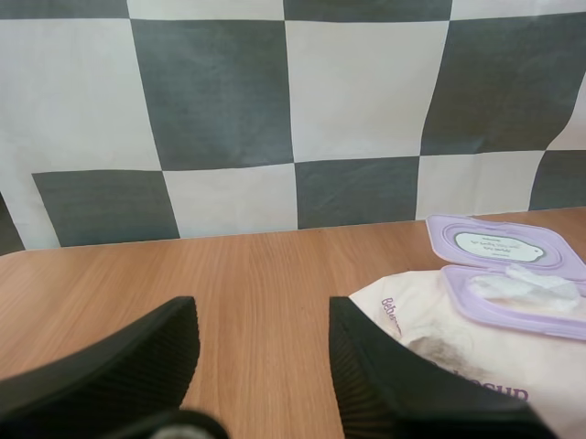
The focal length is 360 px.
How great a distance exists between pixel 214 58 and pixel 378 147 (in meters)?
0.203

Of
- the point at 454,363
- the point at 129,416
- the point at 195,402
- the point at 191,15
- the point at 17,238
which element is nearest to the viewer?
the point at 129,416

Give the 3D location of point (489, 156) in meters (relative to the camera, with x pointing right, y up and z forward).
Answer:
(0.229, 0.075, 0.427)

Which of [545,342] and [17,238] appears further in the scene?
[17,238]

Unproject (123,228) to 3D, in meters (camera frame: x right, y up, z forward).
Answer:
(-0.219, -0.012, 0.441)

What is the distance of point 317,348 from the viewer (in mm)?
302

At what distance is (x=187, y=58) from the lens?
357 millimetres

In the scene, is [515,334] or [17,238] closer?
[515,334]

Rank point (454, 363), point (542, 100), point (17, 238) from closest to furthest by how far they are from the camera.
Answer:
point (454, 363) < point (542, 100) < point (17, 238)

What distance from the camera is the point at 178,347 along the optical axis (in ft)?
0.325

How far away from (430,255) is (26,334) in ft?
1.370

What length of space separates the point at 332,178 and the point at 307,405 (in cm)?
25.4

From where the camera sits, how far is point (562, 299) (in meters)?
0.221

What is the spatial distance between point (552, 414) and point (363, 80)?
31.4cm

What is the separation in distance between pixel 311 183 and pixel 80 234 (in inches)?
11.64

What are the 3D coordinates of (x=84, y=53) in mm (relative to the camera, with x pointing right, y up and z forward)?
(-212, 163, 347)

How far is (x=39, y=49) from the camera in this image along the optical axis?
13.53 inches

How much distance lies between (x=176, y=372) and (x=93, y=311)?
0.986 feet

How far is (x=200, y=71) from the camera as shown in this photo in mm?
363

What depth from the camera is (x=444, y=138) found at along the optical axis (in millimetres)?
408

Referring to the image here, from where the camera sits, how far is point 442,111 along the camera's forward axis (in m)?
0.384

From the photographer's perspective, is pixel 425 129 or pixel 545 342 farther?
pixel 425 129

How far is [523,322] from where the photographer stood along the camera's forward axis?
209 mm
